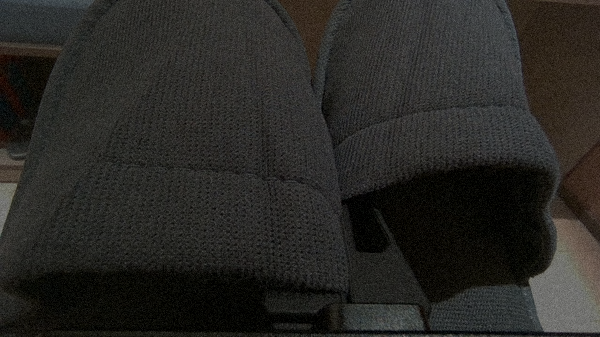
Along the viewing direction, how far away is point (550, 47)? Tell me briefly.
Maybe 110.9 cm.
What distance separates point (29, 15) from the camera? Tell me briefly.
The depth is 63.5 cm.
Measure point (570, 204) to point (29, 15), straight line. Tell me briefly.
About 161.2 cm.
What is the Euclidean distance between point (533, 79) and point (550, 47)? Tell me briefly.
They're about 11.9 cm apart.
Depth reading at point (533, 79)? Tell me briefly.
The depth is 117.6 cm.
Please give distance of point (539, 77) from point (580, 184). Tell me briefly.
It comes to 43.1 cm.
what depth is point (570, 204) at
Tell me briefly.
The depth is 102.1 cm.
